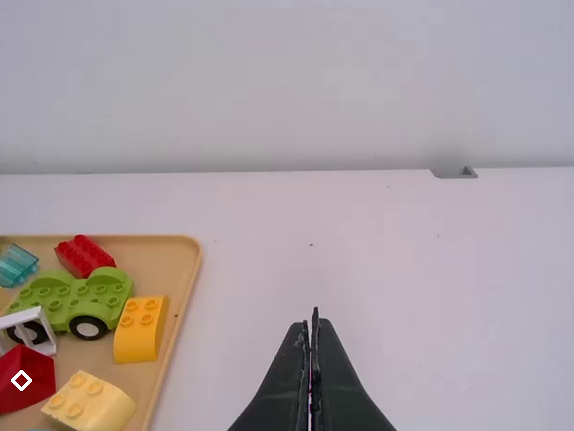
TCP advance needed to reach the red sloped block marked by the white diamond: 10 centimeters
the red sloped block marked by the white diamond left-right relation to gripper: left
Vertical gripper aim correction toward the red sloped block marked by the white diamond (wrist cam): down
